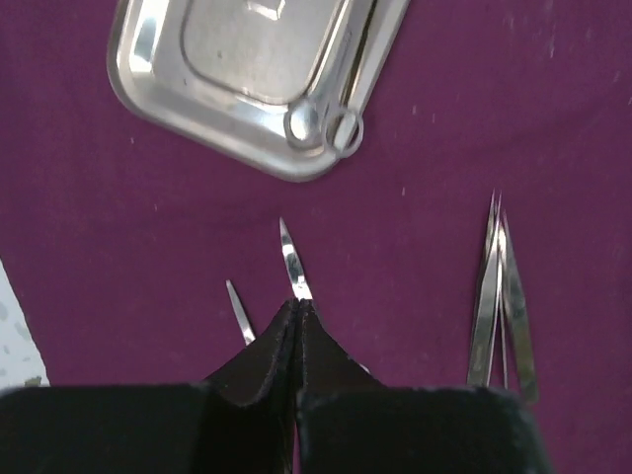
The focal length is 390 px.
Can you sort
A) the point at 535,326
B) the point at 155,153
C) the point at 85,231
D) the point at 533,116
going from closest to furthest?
the point at 533,116 → the point at 535,326 → the point at 155,153 → the point at 85,231

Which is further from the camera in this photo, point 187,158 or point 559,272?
point 187,158

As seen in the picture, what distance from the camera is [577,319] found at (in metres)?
0.24

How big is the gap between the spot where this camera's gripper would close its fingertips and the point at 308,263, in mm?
111

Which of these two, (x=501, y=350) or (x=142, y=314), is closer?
(x=501, y=350)

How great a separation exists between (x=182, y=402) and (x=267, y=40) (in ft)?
0.80

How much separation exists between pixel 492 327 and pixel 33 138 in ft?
1.13

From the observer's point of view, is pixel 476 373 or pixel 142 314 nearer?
pixel 476 373

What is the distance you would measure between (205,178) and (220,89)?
0.191ft

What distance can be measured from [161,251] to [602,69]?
296 mm

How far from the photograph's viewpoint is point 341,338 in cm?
26.5

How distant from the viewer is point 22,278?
0.30 metres

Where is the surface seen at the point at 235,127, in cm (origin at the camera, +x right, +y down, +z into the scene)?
(-5.6, -7.2, 24.8)

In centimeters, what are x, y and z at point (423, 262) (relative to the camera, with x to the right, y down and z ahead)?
(6.4, 1.4, 24.6)

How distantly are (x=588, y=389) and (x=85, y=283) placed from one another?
362 mm

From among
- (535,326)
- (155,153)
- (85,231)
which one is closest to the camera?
(535,326)

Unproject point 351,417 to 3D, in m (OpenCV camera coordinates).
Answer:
(0.002, 0.015, 0.032)

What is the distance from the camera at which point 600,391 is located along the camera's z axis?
0.797 feet

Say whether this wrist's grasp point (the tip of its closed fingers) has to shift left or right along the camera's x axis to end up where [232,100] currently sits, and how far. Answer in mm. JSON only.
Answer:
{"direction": "left", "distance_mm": 49}

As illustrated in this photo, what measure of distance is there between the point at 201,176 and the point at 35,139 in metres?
0.13

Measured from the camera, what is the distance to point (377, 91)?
0.756 feet

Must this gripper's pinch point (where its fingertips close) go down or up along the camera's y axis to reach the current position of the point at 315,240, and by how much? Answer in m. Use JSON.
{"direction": "up", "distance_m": 0.024}

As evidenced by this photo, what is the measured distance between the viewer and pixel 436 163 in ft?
0.76

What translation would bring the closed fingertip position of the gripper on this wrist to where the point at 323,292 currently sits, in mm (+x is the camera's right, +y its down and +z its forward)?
(9, 11, 113)

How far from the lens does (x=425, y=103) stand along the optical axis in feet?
0.74

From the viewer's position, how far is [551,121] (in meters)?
0.22

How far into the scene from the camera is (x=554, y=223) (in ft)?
0.75
